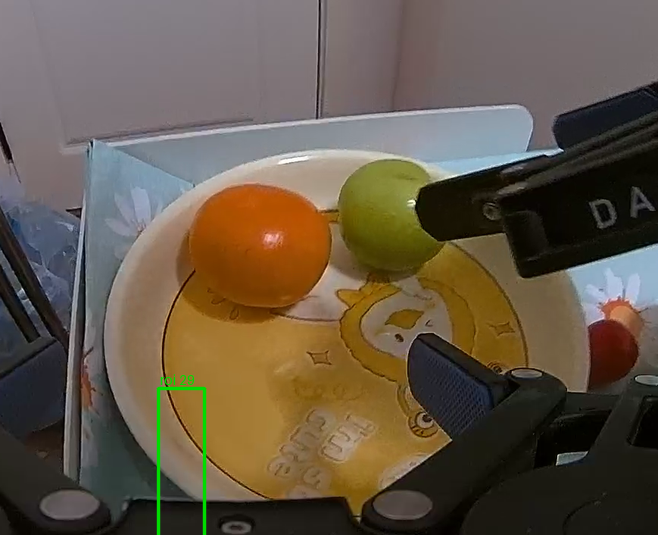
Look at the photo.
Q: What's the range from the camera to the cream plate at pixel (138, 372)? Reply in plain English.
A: 20.6 centimetres.
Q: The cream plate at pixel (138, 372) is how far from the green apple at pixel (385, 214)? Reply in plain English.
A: I get 12.3 centimetres.
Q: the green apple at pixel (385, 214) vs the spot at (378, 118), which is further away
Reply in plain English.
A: The spot at (378, 118) is more distant.
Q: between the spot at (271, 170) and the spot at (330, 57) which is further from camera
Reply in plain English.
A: The spot at (330, 57) is further.
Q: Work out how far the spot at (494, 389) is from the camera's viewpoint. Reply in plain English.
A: Roughly 10.7 centimetres from the viewpoint.
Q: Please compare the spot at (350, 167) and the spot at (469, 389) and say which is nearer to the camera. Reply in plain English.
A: Closer: the spot at (469, 389)
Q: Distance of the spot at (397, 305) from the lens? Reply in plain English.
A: Roughly 26.4 centimetres from the viewpoint.
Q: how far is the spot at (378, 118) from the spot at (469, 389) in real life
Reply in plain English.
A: ~22.3 centimetres
